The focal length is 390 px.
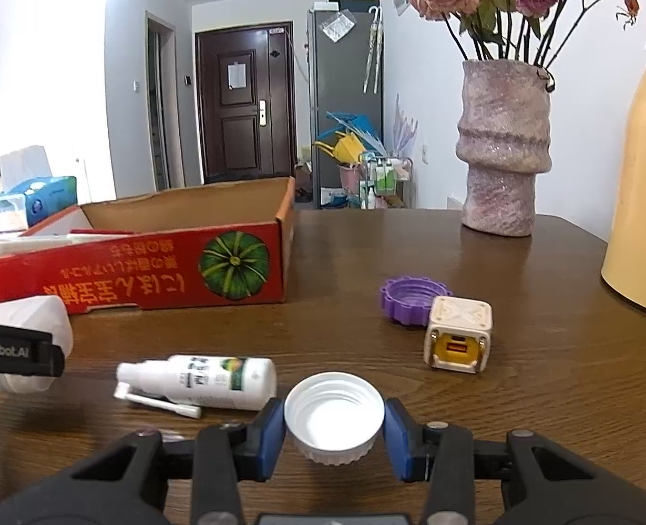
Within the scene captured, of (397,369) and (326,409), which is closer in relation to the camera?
(326,409)

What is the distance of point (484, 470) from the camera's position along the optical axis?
82 mm

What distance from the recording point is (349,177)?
2670 mm

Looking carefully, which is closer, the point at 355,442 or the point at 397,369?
the point at 355,442

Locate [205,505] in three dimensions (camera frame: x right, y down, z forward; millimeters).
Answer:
(-21, 41, 56)

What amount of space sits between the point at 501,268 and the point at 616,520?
14.88 inches

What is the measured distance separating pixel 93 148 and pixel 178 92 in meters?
1.698

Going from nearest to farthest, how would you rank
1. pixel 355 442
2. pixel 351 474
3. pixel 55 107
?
pixel 355 442
pixel 351 474
pixel 55 107

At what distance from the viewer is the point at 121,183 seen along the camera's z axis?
264.6 centimetres

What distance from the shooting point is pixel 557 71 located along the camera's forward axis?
67.2cm

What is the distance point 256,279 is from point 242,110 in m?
4.564

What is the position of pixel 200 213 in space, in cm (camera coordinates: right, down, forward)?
(-16.6, -6.9, 51.4)

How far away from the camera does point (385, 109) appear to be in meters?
2.706

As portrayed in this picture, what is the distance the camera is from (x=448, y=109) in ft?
4.681

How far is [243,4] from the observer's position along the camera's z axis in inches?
152.15

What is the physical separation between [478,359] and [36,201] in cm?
56.7

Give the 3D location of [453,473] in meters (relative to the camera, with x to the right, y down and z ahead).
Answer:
(0.026, 0.042, 0.067)

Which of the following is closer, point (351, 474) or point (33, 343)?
point (33, 343)

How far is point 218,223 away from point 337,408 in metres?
0.424

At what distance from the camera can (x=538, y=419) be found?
181 millimetres

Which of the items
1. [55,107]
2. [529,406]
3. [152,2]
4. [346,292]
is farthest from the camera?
[152,2]

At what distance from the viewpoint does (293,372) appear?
0.236 meters

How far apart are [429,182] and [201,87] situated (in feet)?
11.925
